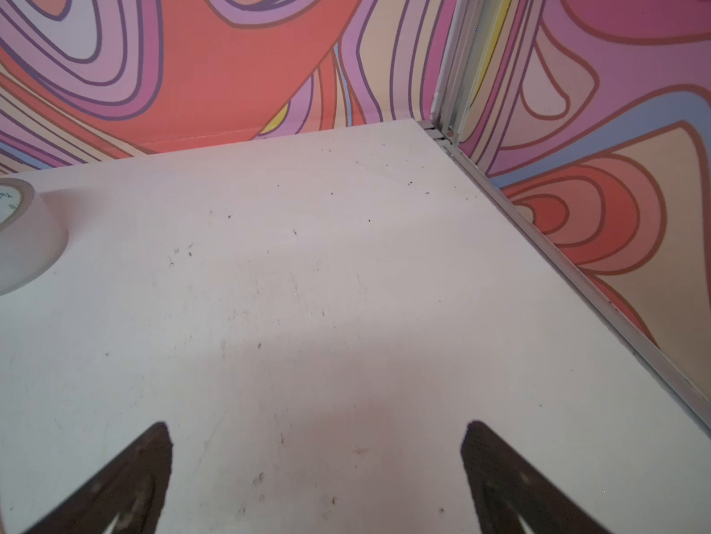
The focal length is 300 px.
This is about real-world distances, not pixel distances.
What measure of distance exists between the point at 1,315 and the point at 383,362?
11.45 inches

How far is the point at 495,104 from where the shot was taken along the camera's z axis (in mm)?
404

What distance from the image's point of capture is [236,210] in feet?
0.97

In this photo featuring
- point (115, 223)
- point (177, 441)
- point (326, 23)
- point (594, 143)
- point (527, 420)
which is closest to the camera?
point (177, 441)

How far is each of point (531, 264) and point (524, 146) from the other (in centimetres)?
17.0

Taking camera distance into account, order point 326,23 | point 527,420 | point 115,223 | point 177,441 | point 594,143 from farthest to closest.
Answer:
point 326,23 > point 594,143 > point 115,223 > point 527,420 > point 177,441

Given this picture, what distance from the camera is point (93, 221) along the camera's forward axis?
0.891 ft

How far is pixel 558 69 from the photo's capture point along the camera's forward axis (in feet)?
1.05

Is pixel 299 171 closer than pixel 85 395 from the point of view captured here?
No

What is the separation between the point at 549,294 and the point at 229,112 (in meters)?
0.40

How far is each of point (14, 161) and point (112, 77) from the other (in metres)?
0.17

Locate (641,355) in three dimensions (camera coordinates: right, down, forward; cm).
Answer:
(20.1, 5.9, 23.7)

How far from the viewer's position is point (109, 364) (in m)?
0.19

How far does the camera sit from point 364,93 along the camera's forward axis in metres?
0.43

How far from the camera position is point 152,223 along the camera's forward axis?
27.5cm

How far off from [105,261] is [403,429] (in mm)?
273

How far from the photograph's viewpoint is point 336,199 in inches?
12.52

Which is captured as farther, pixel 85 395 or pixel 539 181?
pixel 539 181

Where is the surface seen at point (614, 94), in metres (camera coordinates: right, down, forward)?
(0.218, -0.137, 0.282)

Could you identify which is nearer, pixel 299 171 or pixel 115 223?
pixel 115 223

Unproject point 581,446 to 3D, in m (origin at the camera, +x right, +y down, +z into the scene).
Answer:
(0.128, 0.096, 0.188)

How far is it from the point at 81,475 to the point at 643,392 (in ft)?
1.12

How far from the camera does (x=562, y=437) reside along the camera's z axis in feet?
0.62
